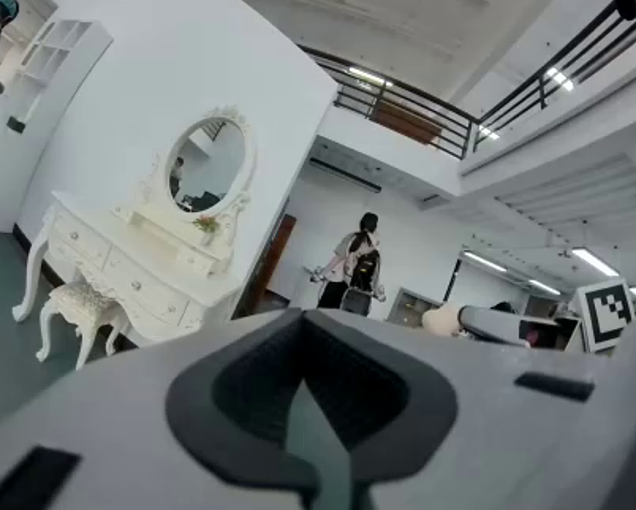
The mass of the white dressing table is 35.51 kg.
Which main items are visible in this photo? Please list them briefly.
Gripper, dressing table, oval mirror, stool, person, railings, ceiling lights, black-and-white marker.
Pixel x=456, y=34 closer than 70 inches to the lens? Return a boolean.
false
Nearer to camera: pixel x=157, y=133, or pixel x=363, y=137? Use a full sentence.
Of the two, pixel x=157, y=133 and pixel x=363, y=137, the one nearest the camera is pixel x=157, y=133.
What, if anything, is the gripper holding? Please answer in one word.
Nothing
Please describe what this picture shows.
The picture shows a tilted view past a dark gripper into a white-walled room with an ornate white dressing table, a matching stool, a person standing in the background, and an upper level with black railings.
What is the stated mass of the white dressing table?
35.51 kg
Estimate how far from the lens the vanity at x=125, y=266 is. In inches, please. Use a full sentence.
The vanity at x=125, y=266 is at a depth of 30.4 inches.
